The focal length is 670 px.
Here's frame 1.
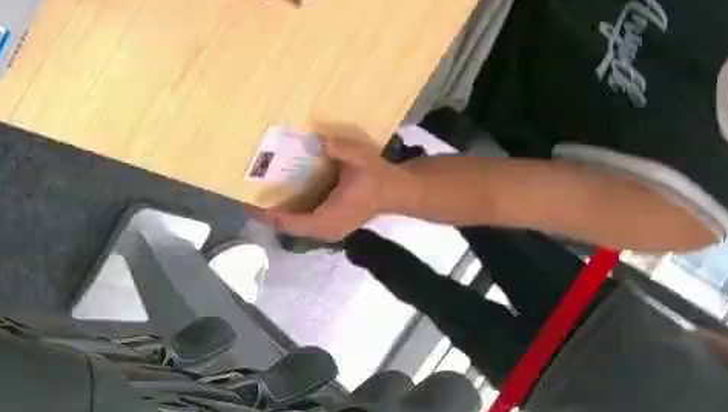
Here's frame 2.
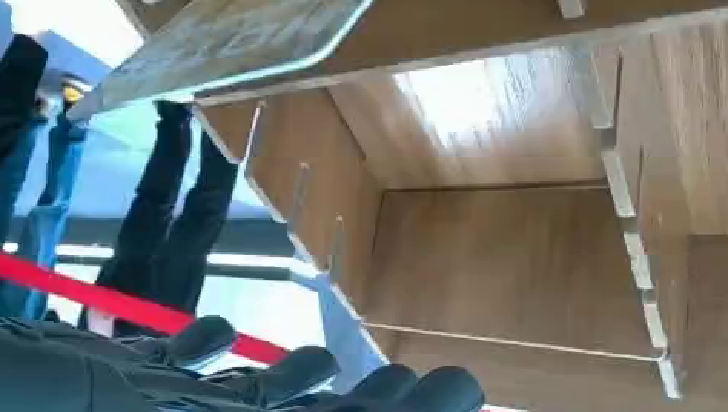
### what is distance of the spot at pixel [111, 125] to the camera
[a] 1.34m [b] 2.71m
[b] 2.71m

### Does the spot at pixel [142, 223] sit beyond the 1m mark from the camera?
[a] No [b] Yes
[b] Yes

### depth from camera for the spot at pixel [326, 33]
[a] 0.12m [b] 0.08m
[b] 0.08m

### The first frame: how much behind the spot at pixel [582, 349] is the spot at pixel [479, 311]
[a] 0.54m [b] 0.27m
[b] 0.27m

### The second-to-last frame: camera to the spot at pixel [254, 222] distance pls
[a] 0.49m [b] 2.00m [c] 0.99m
[b] 2.00m

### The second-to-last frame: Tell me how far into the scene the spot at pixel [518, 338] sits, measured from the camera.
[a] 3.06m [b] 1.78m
[b] 1.78m

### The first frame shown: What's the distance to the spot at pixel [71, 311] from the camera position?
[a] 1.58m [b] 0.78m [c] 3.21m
[a] 1.58m

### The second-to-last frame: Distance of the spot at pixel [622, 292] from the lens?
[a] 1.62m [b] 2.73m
[a] 1.62m

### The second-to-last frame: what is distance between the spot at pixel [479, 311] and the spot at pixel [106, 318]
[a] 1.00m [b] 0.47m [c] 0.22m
[a] 1.00m

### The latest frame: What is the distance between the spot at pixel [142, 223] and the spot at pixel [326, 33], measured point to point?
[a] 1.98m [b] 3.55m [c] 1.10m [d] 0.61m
[a] 1.98m

